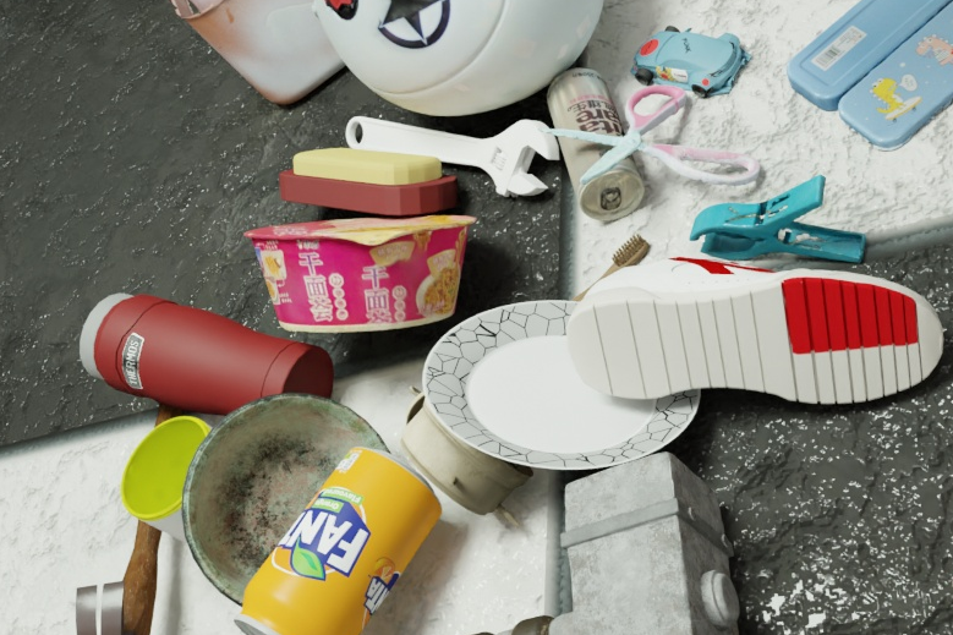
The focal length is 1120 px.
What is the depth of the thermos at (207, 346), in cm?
93.8
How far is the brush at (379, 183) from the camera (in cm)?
99.3
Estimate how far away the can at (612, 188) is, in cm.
91.7
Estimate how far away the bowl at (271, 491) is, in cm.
80.9
